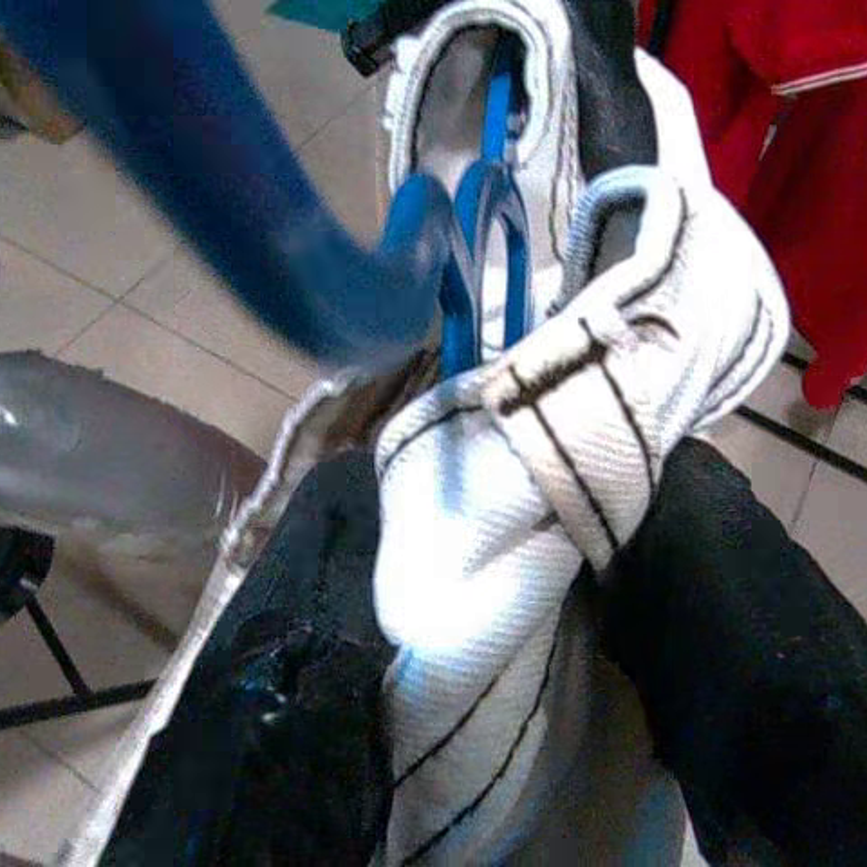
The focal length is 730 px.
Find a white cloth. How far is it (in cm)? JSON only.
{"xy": [521, 468], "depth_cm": 6.0}
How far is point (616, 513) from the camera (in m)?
0.064
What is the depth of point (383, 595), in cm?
6.1
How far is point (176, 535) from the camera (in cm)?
45.0
